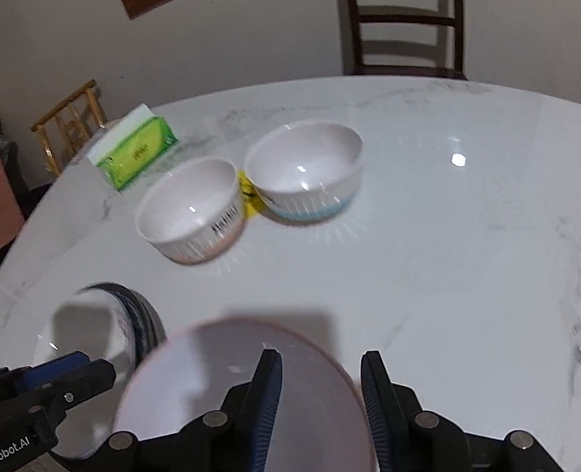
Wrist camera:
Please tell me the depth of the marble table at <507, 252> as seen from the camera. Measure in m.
It's about 0.240 m away.
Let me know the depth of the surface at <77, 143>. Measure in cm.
The camera is 130.7 cm from the surface at <77, 143>.
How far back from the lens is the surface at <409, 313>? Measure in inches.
It's roughly 9.2 in from the lens.
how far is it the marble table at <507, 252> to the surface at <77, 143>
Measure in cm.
Looks like 173.8 cm.
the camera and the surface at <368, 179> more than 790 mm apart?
Nope.
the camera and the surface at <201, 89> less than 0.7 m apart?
Nope.
